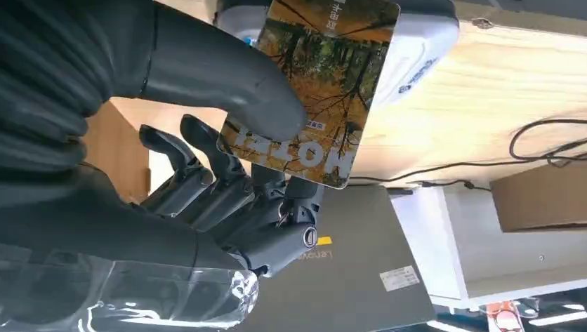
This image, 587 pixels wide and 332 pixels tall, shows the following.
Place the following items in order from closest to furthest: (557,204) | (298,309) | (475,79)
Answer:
(475,79), (298,309), (557,204)

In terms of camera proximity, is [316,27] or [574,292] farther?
[574,292]

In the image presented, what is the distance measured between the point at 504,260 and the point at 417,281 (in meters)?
0.501

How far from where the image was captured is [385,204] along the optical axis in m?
0.570

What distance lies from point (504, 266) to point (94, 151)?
972 millimetres

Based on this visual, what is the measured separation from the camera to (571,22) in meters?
0.205

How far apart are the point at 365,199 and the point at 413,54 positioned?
43.3 cm

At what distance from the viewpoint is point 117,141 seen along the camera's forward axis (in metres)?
0.246

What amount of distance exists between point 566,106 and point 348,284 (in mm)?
351

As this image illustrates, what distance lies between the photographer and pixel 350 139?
0.120 meters

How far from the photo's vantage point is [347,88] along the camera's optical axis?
122 mm

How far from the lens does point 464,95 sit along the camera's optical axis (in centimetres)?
27.4

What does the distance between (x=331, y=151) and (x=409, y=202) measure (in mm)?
632

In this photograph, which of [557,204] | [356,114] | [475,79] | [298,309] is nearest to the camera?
[356,114]

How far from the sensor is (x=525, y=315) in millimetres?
655

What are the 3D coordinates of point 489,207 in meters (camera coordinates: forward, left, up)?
(0.851, -0.557, -0.118)

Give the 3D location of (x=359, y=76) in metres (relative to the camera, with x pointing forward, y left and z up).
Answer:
(0.121, -0.027, 0.036)

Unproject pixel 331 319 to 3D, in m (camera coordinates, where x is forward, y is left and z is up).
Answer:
(0.427, -0.055, -0.219)

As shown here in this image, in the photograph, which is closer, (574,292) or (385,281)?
(385,281)

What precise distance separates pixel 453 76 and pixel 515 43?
0.045 metres

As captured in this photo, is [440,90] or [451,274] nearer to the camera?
[440,90]

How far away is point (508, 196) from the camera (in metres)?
0.672

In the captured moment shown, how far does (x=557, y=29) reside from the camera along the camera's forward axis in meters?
0.201
